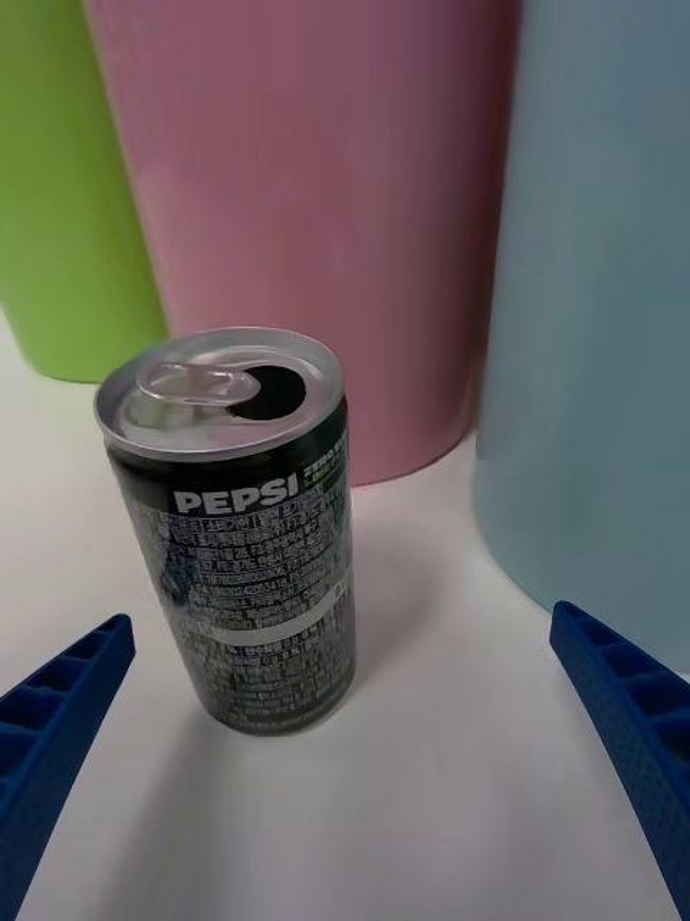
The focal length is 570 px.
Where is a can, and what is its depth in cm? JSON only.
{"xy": [233, 481], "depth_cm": 10.4}
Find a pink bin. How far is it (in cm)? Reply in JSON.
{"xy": [360, 180], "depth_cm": 17.4}
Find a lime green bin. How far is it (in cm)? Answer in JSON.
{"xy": [75, 274], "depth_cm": 29.4}
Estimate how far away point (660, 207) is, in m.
0.12
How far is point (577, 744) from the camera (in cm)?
15.9
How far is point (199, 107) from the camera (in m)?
0.17
